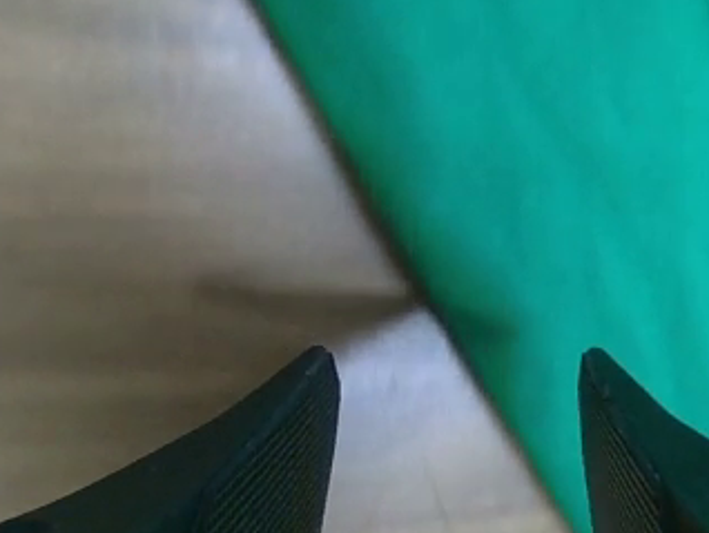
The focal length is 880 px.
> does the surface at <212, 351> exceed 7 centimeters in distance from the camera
yes
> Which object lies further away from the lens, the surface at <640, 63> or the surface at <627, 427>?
the surface at <640, 63>
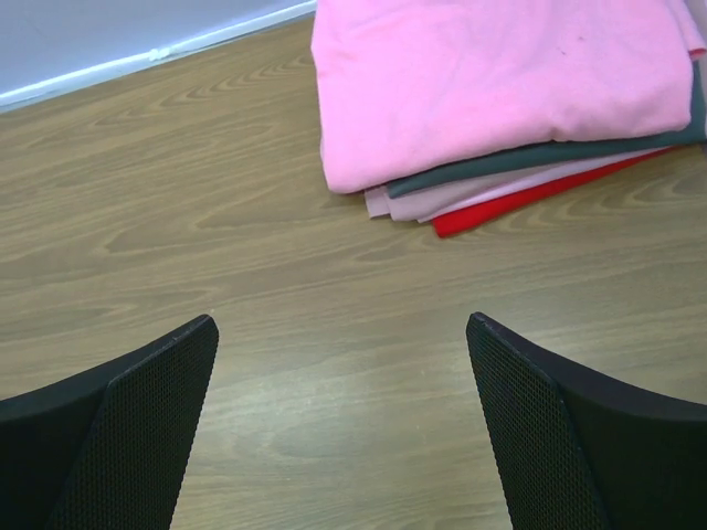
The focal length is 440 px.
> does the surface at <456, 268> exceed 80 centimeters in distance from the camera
no
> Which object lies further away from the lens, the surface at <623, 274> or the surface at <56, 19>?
the surface at <56, 19>
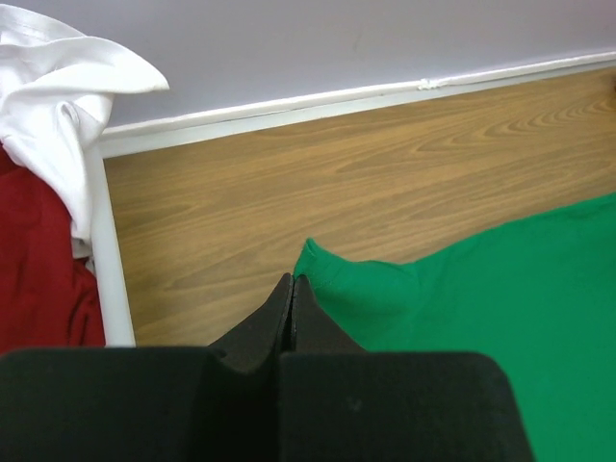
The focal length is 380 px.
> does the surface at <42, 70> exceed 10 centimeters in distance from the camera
yes
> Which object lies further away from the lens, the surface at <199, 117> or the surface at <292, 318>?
the surface at <199, 117>
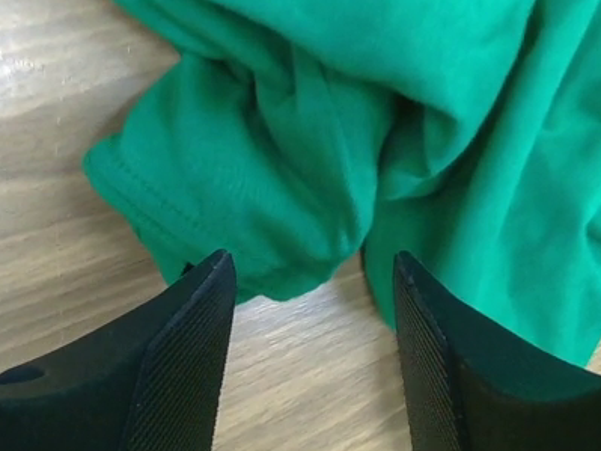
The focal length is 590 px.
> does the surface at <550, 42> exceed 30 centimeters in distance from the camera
no
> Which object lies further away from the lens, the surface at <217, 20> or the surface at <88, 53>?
the surface at <88, 53>
